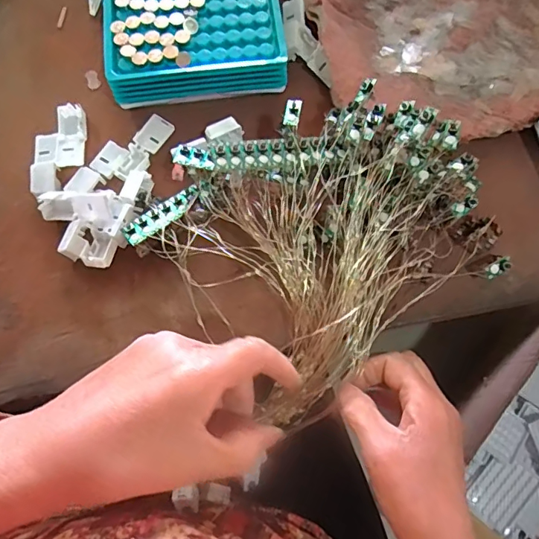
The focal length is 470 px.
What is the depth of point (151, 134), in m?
0.35
